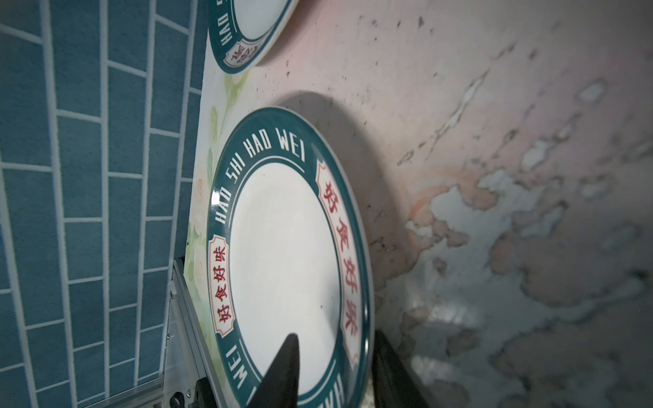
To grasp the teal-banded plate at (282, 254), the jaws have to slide left.
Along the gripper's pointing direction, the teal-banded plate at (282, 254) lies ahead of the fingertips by 5.4 centimetres.
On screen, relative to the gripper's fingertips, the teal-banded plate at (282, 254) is higher.
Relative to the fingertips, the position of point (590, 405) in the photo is lower.
